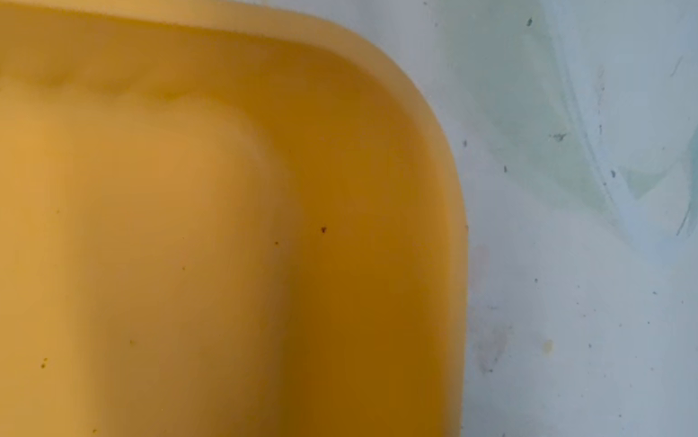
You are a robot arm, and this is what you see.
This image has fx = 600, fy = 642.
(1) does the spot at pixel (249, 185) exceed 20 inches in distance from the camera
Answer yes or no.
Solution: no
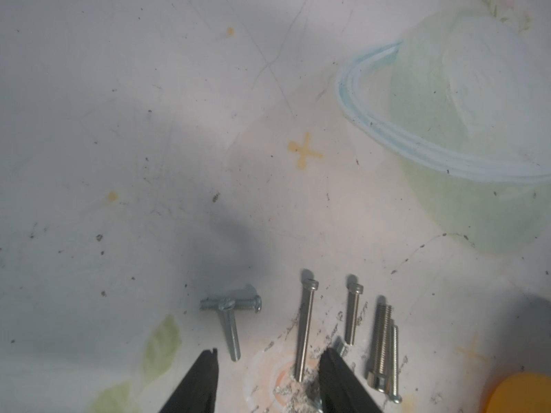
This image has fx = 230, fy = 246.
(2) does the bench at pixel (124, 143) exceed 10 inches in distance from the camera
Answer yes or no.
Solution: no
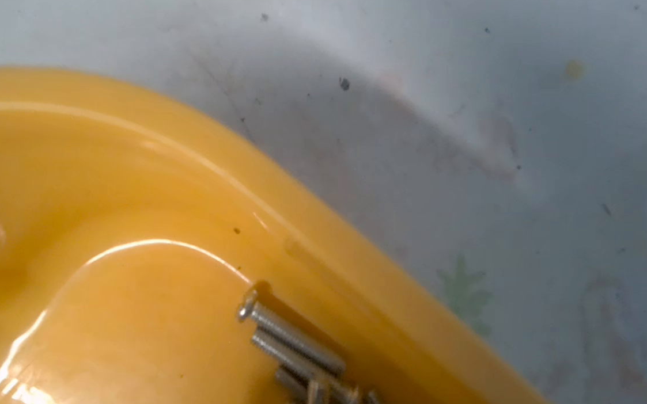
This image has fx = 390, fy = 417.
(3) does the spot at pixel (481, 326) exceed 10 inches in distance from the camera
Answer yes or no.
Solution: no
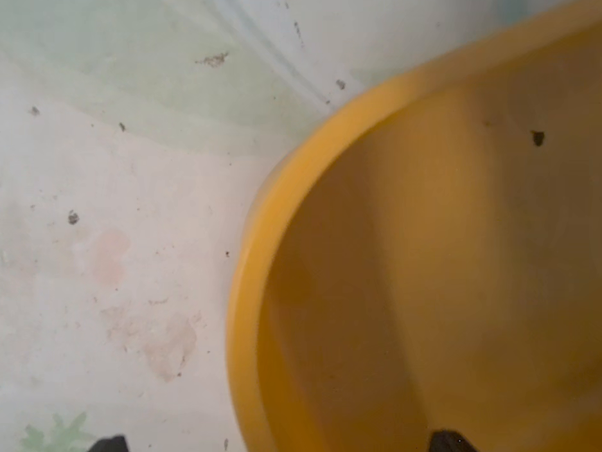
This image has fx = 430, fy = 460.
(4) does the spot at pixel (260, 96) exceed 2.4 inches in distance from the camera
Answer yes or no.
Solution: yes
